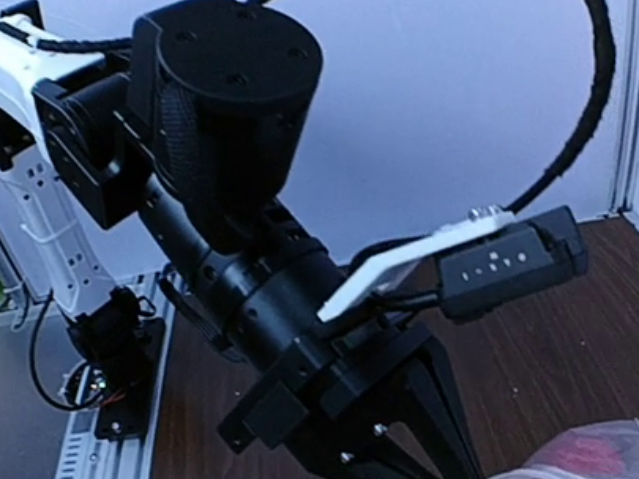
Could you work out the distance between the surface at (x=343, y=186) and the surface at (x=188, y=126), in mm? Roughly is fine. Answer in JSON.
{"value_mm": 599}

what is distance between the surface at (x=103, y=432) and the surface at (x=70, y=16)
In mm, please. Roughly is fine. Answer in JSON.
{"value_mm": 511}

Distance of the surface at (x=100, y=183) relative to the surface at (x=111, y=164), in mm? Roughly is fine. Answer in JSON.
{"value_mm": 10}

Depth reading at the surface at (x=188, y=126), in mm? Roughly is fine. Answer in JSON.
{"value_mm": 166}

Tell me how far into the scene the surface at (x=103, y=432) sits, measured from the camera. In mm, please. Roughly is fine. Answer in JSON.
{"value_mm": 575}

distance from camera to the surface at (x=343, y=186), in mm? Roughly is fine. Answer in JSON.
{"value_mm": 758}

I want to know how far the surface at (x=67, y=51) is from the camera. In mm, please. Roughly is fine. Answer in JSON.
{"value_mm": 289}

